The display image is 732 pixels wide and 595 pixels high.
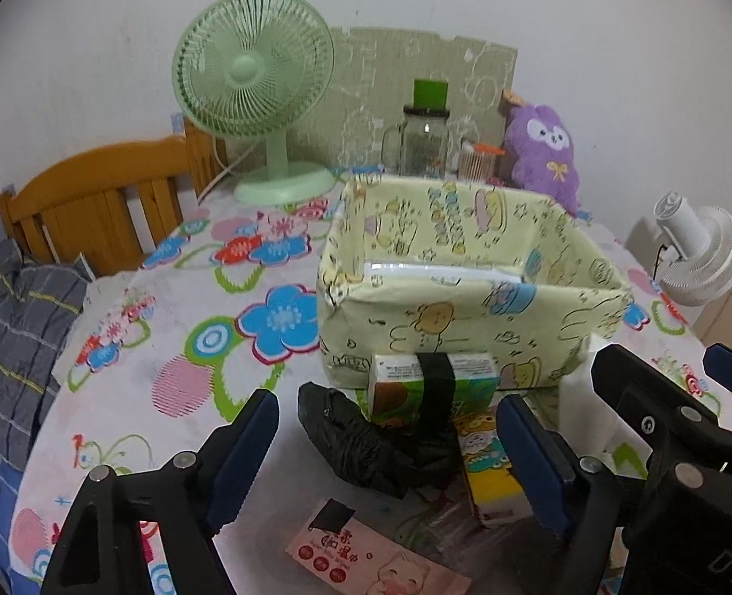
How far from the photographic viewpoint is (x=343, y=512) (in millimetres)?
149

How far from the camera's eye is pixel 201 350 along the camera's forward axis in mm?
252

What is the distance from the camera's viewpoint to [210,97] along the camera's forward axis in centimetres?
33.1

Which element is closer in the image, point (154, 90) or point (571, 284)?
point (571, 284)

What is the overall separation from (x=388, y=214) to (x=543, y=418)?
0.215m

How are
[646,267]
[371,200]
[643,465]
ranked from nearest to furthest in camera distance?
1. [643,465]
2. [371,200]
3. [646,267]

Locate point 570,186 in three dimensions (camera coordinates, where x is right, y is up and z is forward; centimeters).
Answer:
(35.7, 20.0, 47.4)

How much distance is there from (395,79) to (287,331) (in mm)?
503

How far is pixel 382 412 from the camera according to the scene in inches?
7.07

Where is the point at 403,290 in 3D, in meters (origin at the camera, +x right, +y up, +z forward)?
(0.018, 0.003, 0.159)

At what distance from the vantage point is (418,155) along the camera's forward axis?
0.470 meters

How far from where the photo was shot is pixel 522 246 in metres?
0.301

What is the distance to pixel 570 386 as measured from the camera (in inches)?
5.26

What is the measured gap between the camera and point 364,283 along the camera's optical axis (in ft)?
0.522

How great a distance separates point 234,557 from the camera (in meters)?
0.131

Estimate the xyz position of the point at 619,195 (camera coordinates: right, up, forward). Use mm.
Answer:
(628, 263, 613)

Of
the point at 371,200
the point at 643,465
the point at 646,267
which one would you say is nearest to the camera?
the point at 643,465

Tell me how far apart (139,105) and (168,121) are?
3.73 inches

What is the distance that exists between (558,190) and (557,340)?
41.8cm

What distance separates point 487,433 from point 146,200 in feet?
2.588

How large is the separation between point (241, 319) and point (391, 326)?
0.166 meters

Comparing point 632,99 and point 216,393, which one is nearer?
point 216,393

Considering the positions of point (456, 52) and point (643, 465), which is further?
point (456, 52)
